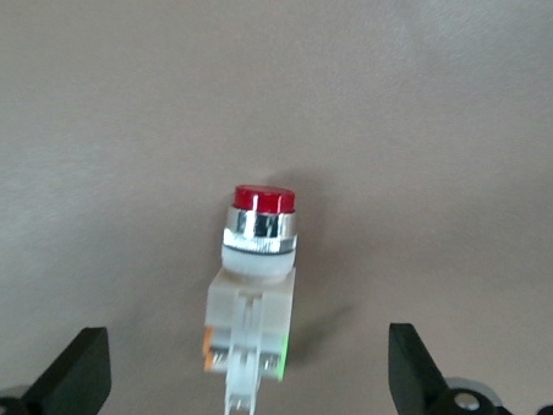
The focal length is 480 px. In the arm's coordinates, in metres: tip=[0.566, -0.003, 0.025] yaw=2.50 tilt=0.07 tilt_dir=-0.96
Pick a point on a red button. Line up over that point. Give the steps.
Red button: at (255, 287)
Spot straight below the gripper: (255, 325)
Gap right in the picture ≈ 0.000 m
Gap up in the picture ≈ 0.013 m
Picture right, in the arm's axes = (cos(yaw), sin(yaw)) = (cos(2.50), sin(2.50)) = (-0.801, 0.598)
Picture up, in the arm's axes = (-sin(yaw), cos(yaw)) = (-0.598, -0.801)
Move = gap right × picture right + gap up × picture up = 0.000 × (-0.801, 0.598) + 0.013 × (-0.598, -0.801) = (-0.008, -0.010) m
Target = tip + move = (0.566, -0.003) + (-0.008, -0.010) = (0.558, -0.013) m
Length of the move = √((-0.008)² + (-0.010)²) = 0.013 m
Lined up to begin with (within 0.02 m)? 0.013 < 0.02, so yes
